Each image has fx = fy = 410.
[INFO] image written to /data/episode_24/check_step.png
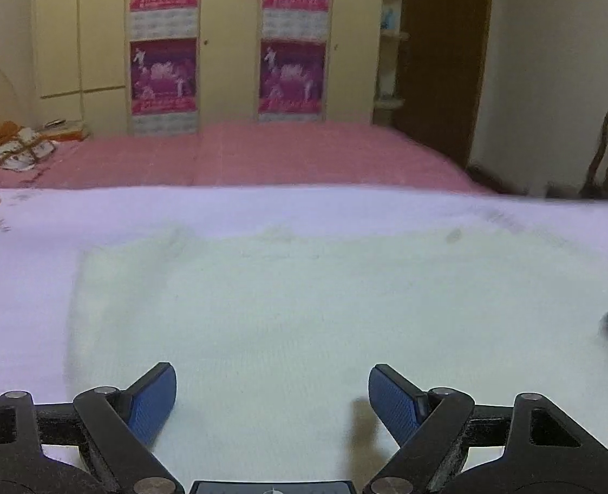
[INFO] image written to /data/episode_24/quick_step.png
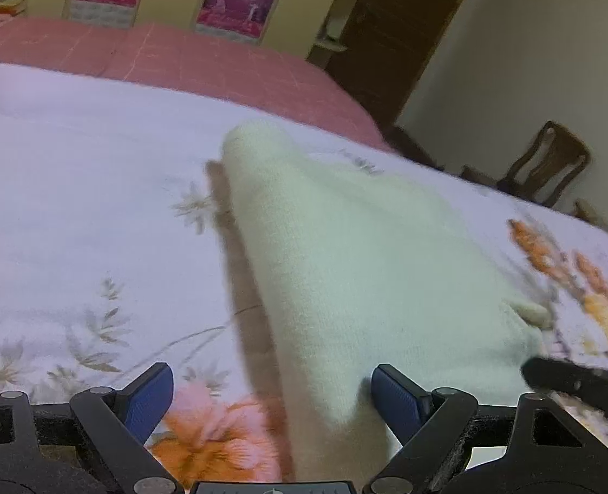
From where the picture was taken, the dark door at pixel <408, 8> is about 272.6 centimetres away.
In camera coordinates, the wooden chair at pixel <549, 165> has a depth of 214.6 centimetres.
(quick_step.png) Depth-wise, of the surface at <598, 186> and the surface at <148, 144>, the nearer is the surface at <148, 144>.
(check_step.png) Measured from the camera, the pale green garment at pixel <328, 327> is 21.4 centimetres away.
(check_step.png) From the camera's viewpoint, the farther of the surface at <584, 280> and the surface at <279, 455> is the surface at <584, 280>.
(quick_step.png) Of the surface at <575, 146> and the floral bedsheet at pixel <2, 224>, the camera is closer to the floral bedsheet at pixel <2, 224>.
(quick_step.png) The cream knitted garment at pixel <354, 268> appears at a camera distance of 18.8 centimetres.
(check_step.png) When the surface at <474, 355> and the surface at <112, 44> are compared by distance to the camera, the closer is the surface at <474, 355>.
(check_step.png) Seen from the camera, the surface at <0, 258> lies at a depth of 22.4 centimetres.
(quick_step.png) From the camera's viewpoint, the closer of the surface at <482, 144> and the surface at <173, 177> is the surface at <173, 177>.
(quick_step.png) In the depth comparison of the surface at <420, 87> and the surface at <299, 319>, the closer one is the surface at <299, 319>.
